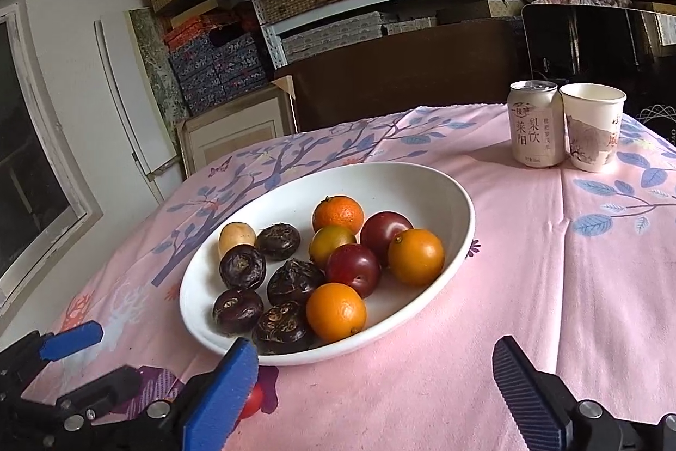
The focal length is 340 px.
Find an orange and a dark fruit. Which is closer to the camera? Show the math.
Orange: pixel (333, 308), depth: about 19.1 cm
Dark fruit: pixel (297, 279), depth: about 23.2 cm
Comparison: 19.1 < 23.2
Closer: orange
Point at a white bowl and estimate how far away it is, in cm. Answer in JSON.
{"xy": [430, 197], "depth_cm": 30.4}
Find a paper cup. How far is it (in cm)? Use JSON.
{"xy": [593, 107], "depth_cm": 24.8}
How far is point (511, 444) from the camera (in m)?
0.136
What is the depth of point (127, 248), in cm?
44.2
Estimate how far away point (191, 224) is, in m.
0.455
